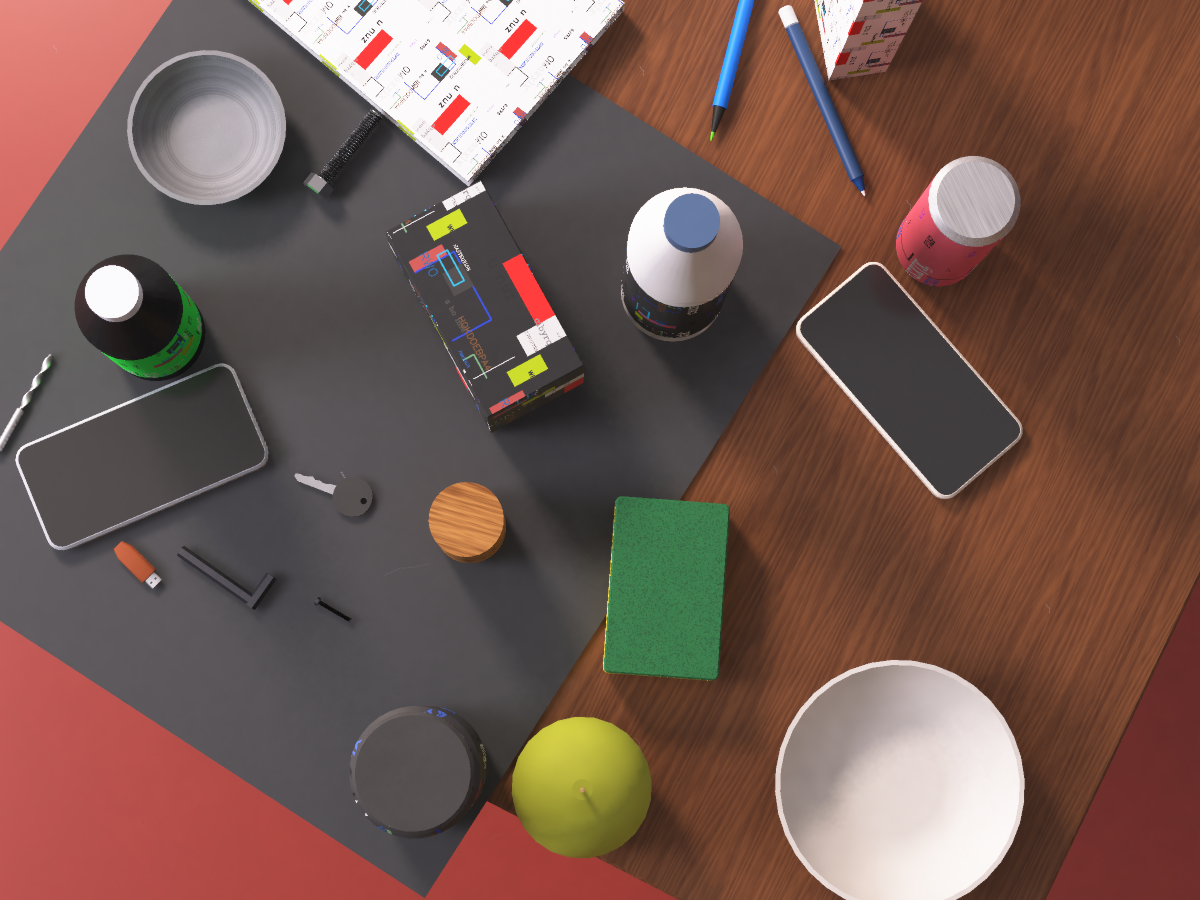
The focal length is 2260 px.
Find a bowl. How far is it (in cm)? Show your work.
Position in the image: (899, 784)
Opposite edges: (776, 779), (1023, 779)
Size in pixels = 1023 − 776 = 247 px
Actual size ≈ 14.9 cm
Depth = focal length × actual size ÷ size in pixels = 2260 × 14.9 ÷ 247 = 136.3 cm
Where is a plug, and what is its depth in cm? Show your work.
Position in the image: (137, 564)
Opposite edges: (118, 545), (157, 584)
Size in pixels = √((157 − 118)² + (584 − 545)²) = 55 px
Actual size ≈ 3.4 cm
Depth = focal length × actual size ÷ size in pixels = 2260 × 3.4 ÷ 55 = 139.7 cm
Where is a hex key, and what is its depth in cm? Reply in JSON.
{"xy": [226, 580], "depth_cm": 138.7}
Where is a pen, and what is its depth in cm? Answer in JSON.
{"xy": [822, 97], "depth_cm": 142.8}
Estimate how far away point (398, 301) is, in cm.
141.5
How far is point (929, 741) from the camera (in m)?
1.389
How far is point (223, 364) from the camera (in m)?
1.401
